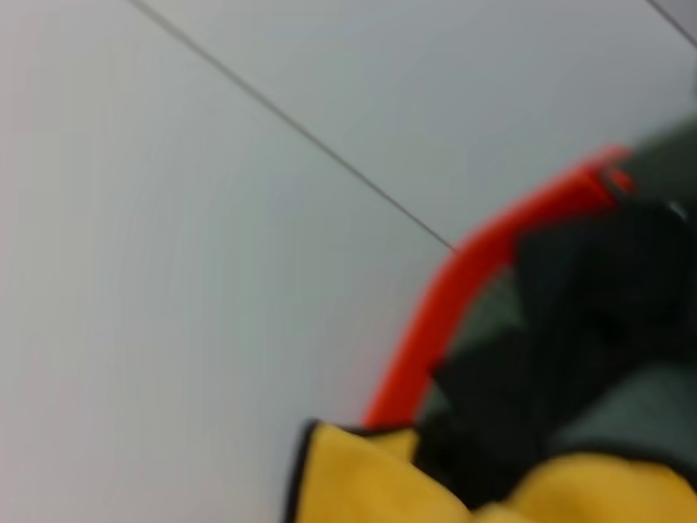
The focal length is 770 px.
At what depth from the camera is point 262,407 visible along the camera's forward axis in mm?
404

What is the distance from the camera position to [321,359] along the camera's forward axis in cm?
43.1

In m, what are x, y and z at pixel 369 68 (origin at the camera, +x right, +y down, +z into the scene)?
(0.014, -0.130, 0.526)

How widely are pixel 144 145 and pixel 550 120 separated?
314 mm

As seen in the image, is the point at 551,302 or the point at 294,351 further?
the point at 294,351

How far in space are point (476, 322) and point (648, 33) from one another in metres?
0.39

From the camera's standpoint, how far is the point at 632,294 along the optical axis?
341 mm

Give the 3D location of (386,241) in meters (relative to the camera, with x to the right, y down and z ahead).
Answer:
(0.023, -0.013, 0.481)

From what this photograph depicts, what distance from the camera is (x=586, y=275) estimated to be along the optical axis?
348 mm

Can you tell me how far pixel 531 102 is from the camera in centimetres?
58.9

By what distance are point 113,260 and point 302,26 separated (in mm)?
215

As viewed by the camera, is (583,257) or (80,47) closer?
(583,257)

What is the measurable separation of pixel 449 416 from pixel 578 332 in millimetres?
102

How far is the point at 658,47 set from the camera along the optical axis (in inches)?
27.24

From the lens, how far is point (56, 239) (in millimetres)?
381

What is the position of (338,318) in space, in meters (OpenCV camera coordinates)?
(-0.005, 0.033, 0.445)

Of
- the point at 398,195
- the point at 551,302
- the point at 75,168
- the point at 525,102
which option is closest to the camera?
the point at 551,302

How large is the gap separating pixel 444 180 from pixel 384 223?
2.46 inches

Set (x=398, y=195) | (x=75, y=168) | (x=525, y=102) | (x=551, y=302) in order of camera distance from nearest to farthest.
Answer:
(x=551, y=302)
(x=75, y=168)
(x=398, y=195)
(x=525, y=102)

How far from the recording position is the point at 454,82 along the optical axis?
1.838 ft

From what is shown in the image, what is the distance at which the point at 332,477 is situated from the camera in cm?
39.7

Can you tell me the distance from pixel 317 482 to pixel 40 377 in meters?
0.15

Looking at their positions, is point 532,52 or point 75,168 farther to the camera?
point 532,52
